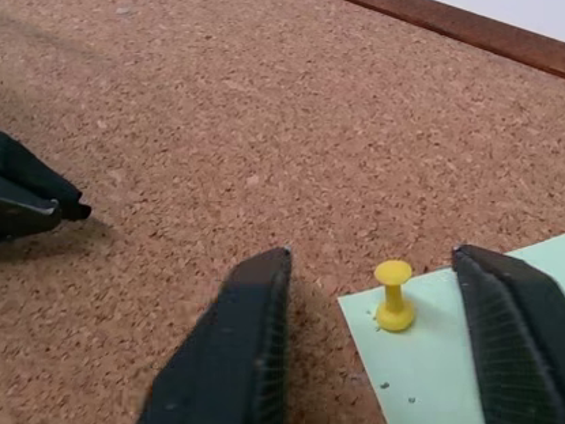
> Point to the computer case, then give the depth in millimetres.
Computer case not found
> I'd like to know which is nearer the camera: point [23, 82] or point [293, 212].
point [293, 212]
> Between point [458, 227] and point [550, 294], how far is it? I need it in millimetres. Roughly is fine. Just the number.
45
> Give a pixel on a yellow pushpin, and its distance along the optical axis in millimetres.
[394, 292], 95 mm
